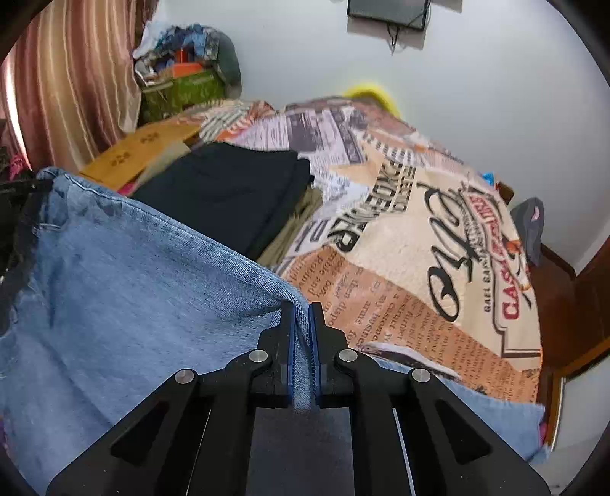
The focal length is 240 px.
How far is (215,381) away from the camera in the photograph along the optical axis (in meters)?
0.065

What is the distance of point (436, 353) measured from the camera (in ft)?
0.630

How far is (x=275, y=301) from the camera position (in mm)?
135

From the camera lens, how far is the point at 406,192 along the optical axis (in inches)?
14.60

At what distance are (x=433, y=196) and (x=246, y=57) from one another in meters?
1.539

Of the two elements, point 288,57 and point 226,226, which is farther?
point 288,57

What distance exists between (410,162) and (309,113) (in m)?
0.274

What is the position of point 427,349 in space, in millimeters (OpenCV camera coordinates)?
(128, 93, 193)

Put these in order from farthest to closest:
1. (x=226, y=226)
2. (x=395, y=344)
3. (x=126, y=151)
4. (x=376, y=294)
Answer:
(x=126, y=151) > (x=226, y=226) > (x=376, y=294) > (x=395, y=344)

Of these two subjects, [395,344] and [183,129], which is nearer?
[395,344]

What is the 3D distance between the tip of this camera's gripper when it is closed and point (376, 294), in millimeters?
118

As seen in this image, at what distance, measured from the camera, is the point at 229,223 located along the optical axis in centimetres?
26.2

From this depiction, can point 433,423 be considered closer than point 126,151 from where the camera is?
Yes

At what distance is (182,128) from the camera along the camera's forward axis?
659 millimetres

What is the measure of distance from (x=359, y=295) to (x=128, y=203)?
9.25 inches

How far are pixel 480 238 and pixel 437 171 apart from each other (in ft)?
0.672

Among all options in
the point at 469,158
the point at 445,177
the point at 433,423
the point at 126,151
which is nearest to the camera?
the point at 433,423

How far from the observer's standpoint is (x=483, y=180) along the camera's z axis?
1.311 ft

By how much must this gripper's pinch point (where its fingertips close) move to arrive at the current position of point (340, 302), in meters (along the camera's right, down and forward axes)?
(0.039, 0.009, 0.088)

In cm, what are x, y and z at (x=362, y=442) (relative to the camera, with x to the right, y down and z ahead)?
(1.6, 4.7, 4.3)

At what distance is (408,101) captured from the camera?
0.991 meters

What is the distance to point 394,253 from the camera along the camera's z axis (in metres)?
0.243

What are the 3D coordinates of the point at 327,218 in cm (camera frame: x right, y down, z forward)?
(3.8, -4.5, 29.8)

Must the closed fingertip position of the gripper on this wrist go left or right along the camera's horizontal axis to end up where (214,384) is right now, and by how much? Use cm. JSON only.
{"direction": "left", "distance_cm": 2.8}

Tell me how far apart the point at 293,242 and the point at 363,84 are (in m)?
1.266

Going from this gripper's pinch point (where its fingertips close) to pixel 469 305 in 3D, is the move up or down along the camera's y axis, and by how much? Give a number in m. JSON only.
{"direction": "down", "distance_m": 0.023}

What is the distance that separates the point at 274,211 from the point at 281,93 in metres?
1.403
